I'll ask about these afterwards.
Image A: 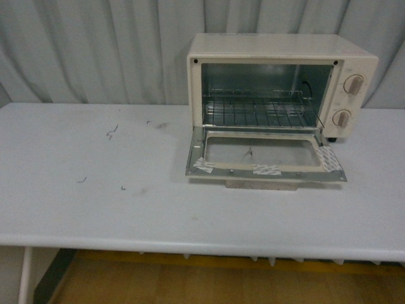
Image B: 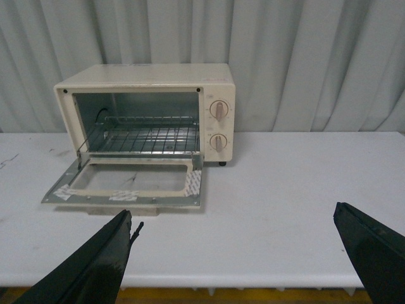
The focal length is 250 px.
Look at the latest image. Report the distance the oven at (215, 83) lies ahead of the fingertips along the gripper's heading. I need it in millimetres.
approximately 419 mm
